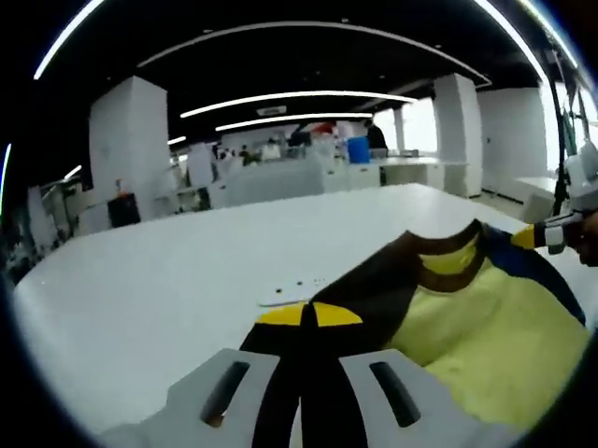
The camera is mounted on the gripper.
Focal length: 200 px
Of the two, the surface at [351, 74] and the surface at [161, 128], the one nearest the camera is the surface at [161, 128].
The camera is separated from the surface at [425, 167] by 8 feet.
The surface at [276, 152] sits 18 feet from the camera.
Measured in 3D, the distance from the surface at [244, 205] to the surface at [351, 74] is 15 feet.
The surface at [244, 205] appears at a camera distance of 3 feet.
